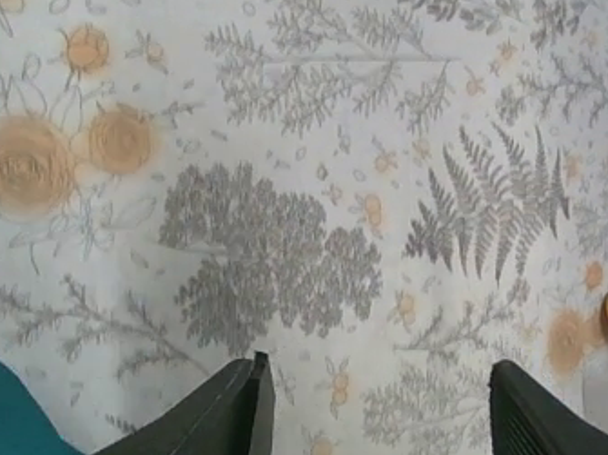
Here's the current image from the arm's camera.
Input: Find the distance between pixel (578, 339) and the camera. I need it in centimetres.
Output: 52.8 centimetres
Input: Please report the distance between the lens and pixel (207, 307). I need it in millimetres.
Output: 364 millimetres
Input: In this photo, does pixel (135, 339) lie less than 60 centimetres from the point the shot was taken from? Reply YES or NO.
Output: YES
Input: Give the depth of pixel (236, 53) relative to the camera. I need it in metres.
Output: 0.378 metres
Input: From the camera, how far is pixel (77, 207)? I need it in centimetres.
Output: 33.2 centimetres
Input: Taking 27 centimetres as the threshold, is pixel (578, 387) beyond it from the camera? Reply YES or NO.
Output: YES
